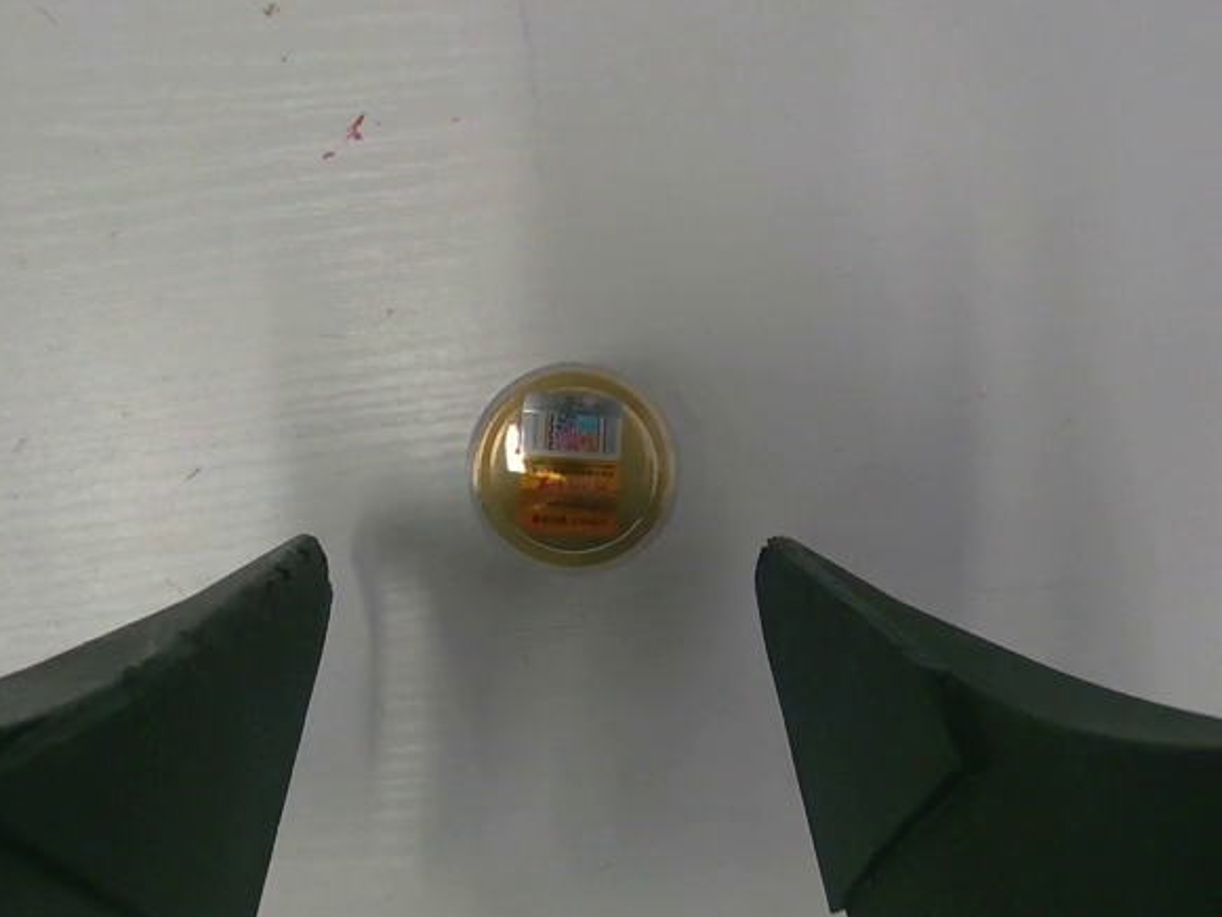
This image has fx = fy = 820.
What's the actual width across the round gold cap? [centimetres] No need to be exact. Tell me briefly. Close to 4 centimeters.
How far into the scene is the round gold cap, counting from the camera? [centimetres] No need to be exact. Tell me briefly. Somewhere near 15 centimeters.
